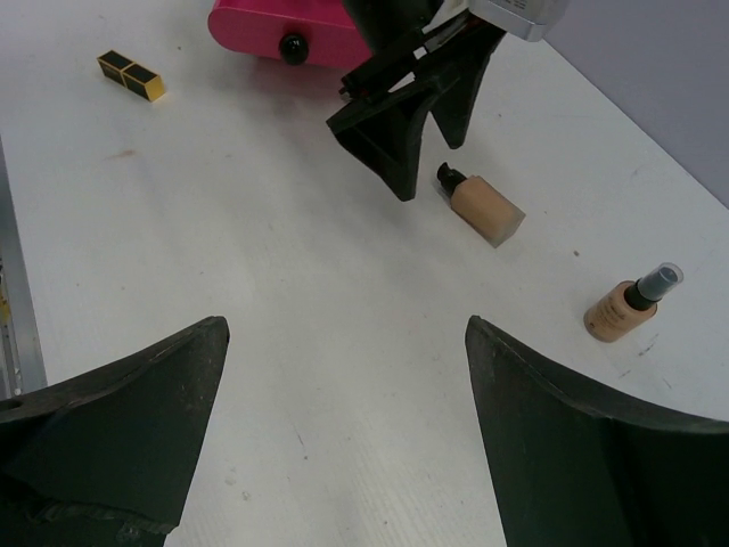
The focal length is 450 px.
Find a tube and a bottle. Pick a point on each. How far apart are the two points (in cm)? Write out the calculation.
Tube: pixel (485, 205), depth ≈ 43.6 cm
Bottle: pixel (628, 307), depth ≈ 36.7 cm
Difference in the image plane ≈ 13.8 cm
Depth difference = 43.6 - 36.7 = 6.9 cm
Distance = sqrt(difference in the image plane^2 + depth difference^2) = sqrt(13.8^2 + 6.9^2) = 15.4 cm
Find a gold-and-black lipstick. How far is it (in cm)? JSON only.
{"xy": [131, 74], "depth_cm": 48.9}
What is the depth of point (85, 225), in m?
0.41
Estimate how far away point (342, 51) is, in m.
0.46
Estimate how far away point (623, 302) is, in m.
0.37
